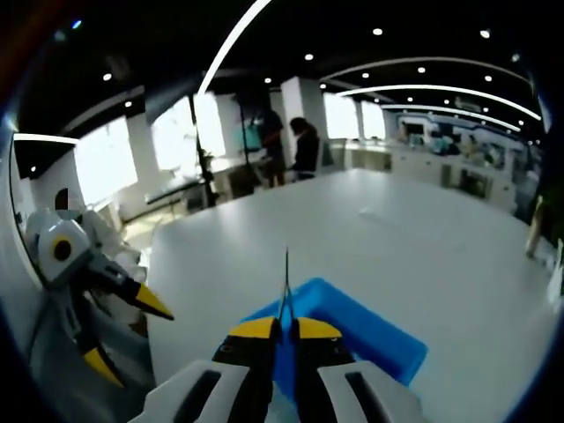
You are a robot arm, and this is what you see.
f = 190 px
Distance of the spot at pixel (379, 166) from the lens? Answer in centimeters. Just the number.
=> 273.6
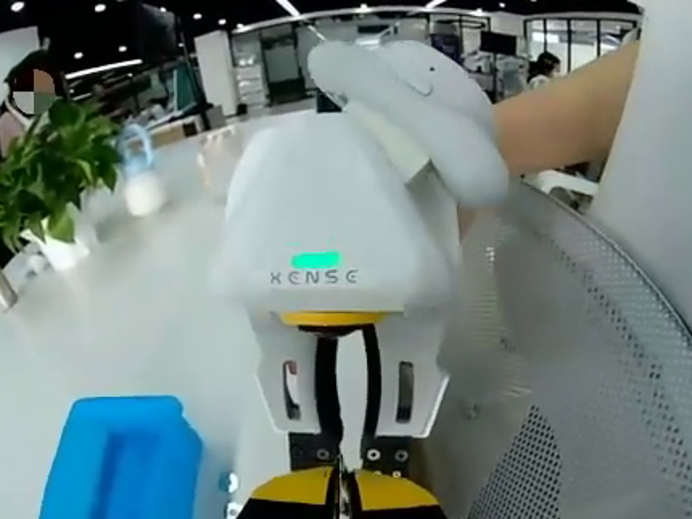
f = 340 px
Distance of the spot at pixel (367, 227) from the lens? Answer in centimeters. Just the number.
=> 6.8
